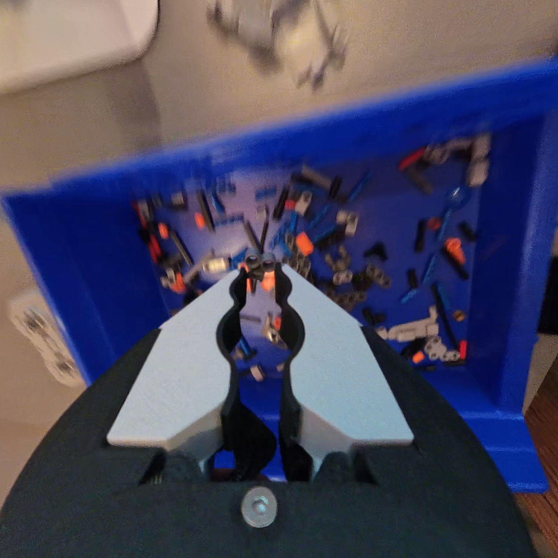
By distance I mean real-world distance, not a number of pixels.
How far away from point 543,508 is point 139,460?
0.554 m

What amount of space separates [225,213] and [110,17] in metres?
0.145

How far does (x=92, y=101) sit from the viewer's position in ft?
0.749

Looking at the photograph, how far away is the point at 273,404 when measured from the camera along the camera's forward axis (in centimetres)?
25.8

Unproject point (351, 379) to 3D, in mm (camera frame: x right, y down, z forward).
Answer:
(19, 27, 76)

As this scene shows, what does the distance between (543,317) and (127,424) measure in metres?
0.296

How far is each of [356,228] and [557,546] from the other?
1.530 feet

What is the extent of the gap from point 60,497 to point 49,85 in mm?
290

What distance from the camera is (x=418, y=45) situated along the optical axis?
200mm

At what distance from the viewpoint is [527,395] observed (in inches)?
10.51

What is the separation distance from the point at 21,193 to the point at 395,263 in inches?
9.80

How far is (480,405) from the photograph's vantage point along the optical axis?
0.227 m

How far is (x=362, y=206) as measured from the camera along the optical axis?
0.231 meters

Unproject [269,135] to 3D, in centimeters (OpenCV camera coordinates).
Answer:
(-0.5, -5.9, 13.0)

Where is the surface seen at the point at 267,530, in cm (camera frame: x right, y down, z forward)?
(-0.2, 4.0, 4.3)

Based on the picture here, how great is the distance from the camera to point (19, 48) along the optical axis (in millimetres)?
218

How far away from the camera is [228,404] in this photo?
0.068 metres

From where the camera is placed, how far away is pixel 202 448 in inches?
2.57
